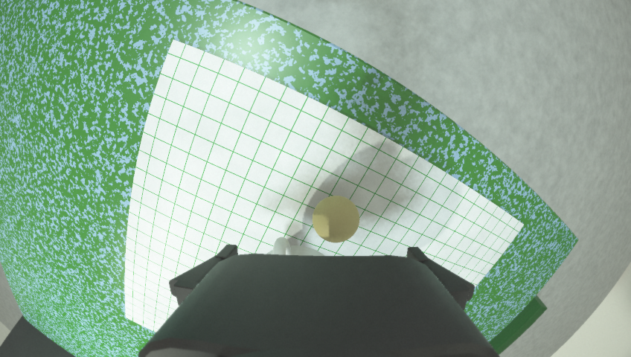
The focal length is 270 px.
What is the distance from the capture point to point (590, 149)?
0.940 meters

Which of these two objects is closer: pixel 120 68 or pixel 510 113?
pixel 120 68

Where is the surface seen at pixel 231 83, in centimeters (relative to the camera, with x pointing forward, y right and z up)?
(19.5, -6.7, 7.5)

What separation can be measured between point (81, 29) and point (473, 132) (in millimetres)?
1095

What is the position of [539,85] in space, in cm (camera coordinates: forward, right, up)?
(80.9, 95.0, 39.7)

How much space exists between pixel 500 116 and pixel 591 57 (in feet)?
2.652

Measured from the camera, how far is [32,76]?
165 mm

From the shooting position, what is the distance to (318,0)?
695 mm

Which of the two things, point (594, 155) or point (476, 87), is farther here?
point (594, 155)

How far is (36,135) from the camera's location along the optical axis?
192 mm

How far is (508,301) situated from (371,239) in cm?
31.6

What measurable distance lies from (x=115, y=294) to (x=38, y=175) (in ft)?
0.648

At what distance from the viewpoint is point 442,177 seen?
0.775 ft

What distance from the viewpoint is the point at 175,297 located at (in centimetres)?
28.1

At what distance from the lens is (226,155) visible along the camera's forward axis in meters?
0.217

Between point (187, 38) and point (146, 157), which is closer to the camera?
point (187, 38)

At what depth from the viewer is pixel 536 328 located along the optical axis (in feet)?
5.272

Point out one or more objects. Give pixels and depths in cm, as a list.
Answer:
- ball (335,219): 20.3 cm
